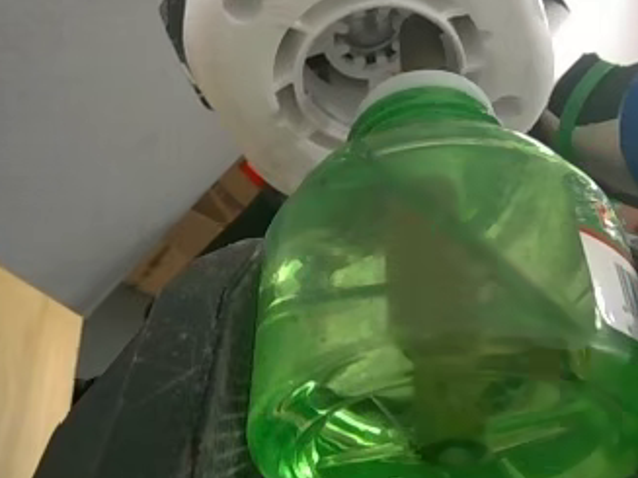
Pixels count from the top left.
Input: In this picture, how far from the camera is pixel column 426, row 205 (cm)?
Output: Close to 7.9 cm.
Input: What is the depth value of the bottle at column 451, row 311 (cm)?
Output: Looks like 7.1 cm.
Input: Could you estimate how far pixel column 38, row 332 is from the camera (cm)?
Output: Its depth is about 50.3 cm.
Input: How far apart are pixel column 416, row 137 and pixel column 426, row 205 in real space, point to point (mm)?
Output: 11 mm or so.
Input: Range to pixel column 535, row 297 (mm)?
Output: It's 70 mm away.
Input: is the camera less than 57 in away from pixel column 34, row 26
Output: yep
